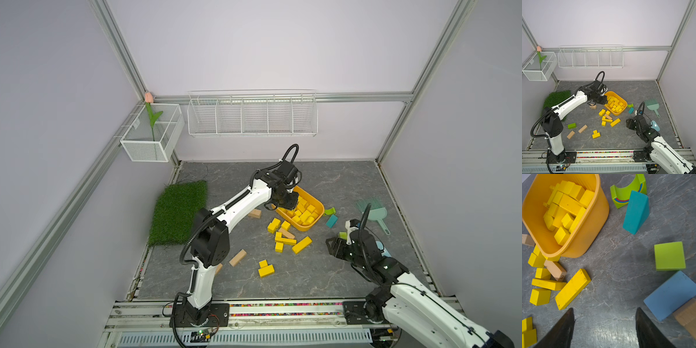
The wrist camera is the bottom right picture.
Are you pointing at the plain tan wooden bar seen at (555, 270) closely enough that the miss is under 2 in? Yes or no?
No
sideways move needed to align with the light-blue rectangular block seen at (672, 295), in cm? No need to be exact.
8 cm to the right
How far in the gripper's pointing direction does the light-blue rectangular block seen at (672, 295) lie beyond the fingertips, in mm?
27 mm
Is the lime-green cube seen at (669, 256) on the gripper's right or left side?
Right
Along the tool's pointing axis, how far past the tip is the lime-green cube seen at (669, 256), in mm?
45 mm
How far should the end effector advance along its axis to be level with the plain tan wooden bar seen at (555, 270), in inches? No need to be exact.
5 in
